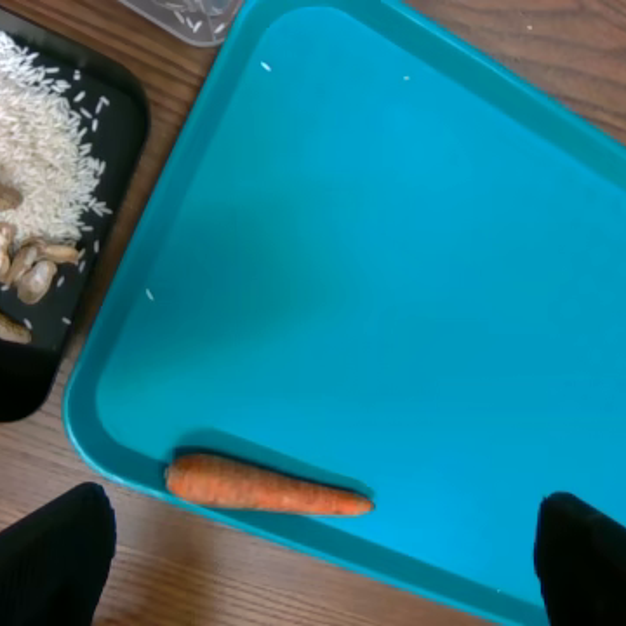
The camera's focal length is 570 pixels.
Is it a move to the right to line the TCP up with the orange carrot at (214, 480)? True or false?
False.
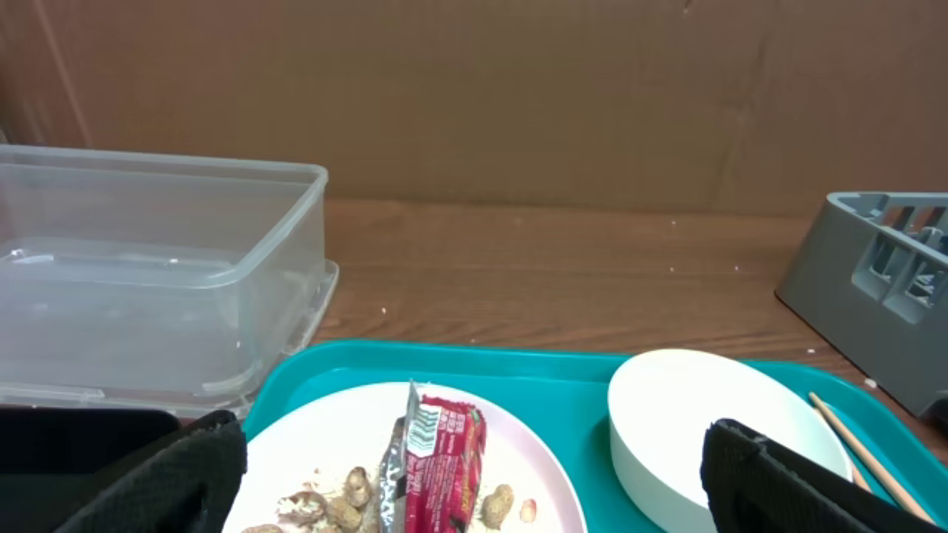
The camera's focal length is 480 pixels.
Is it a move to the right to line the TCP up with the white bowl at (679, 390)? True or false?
True.
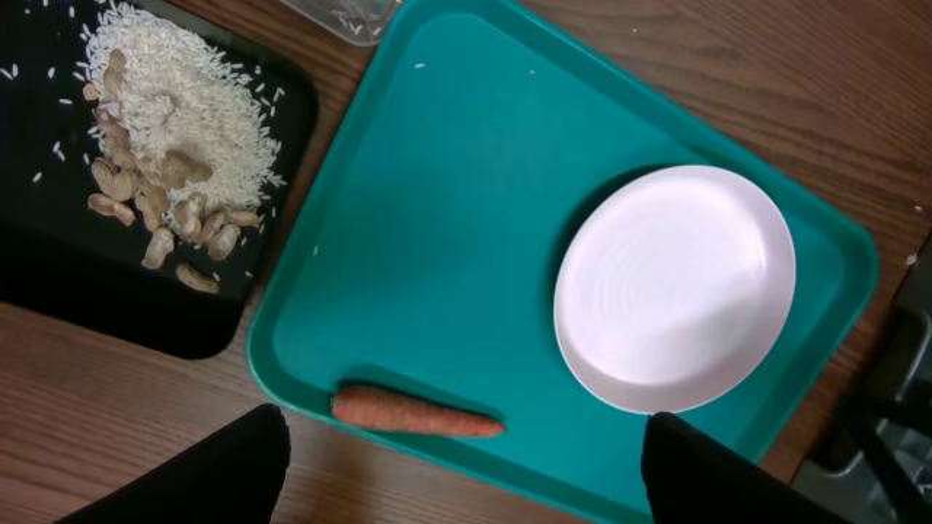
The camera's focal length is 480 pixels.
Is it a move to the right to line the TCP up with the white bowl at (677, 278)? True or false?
True.
